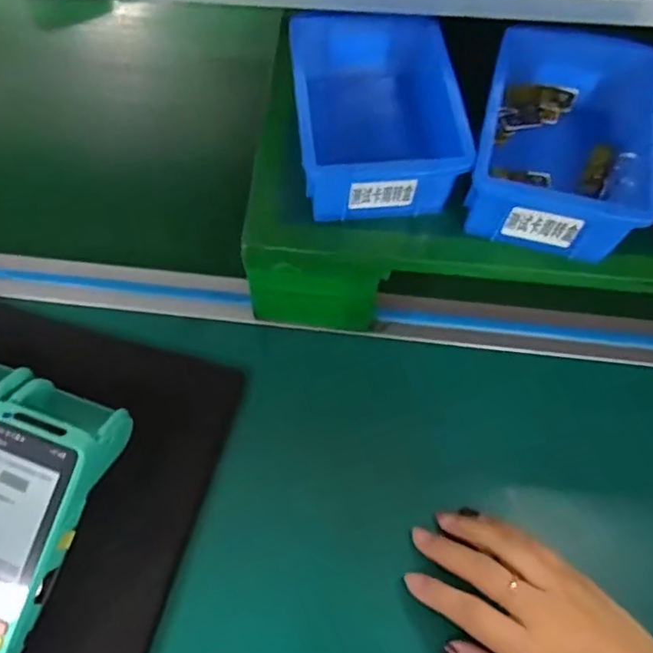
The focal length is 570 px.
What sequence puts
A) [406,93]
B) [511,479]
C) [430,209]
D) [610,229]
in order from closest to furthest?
1. [610,229]
2. [430,209]
3. [406,93]
4. [511,479]

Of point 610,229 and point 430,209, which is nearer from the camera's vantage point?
point 610,229

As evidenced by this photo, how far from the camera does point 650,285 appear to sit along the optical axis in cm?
37.5

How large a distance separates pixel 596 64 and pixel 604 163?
0.067m

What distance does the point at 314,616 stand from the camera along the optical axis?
1.241ft

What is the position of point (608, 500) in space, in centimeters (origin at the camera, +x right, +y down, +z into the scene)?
(21.1, 13.2, 45.8)

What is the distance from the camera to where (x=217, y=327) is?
459mm

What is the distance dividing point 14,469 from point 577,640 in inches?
13.21

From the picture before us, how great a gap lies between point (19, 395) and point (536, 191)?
33.9cm

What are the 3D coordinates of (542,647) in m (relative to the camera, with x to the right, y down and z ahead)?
(0.117, 0.176, 0.330)

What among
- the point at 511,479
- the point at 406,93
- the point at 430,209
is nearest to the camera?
the point at 430,209

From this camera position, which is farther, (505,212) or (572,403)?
(572,403)

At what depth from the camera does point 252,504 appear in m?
0.403

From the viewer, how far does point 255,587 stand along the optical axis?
1.257ft

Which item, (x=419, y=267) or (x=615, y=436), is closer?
(x=419, y=267)

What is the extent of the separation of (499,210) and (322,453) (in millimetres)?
203

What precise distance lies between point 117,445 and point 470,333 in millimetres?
275

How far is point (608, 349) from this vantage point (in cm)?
46.2

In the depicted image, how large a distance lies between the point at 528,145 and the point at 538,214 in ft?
0.276

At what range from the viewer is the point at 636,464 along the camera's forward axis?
46.1 centimetres

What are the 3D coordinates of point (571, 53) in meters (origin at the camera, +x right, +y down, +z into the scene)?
(0.161, -0.182, 0.400)

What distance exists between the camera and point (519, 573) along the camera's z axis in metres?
0.354

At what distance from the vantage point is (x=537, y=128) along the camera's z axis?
1.343 feet
